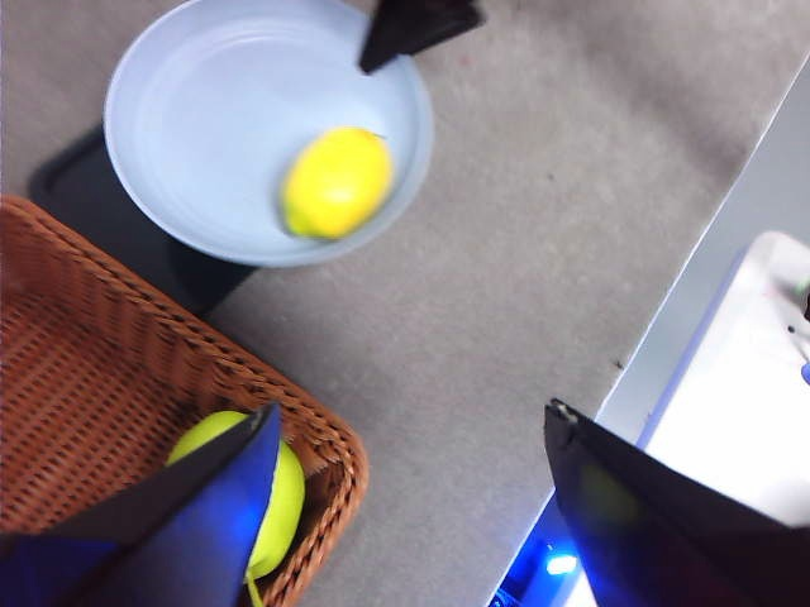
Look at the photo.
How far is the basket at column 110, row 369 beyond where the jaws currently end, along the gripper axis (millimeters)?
213 mm
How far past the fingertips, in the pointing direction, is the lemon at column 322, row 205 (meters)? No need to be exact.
0.27 m
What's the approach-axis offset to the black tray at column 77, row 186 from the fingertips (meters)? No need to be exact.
0.30 m
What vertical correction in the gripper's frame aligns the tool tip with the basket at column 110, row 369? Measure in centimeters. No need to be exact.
10 cm down
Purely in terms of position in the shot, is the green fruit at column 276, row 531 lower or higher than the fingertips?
lower
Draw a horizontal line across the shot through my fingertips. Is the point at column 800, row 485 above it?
no
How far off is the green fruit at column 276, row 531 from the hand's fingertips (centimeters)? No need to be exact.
6 cm
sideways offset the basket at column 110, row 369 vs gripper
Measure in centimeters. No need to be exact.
19 cm left
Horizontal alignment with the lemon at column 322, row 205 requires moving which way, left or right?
left
